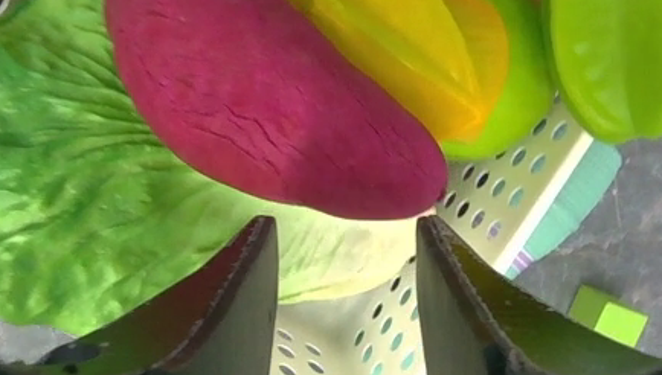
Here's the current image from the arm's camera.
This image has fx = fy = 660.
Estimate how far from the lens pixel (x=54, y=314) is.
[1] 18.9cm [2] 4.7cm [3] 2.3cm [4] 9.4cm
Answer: 1
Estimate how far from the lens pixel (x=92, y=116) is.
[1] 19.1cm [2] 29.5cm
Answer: 1
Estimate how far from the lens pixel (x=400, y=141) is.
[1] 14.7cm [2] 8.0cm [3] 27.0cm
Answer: 1
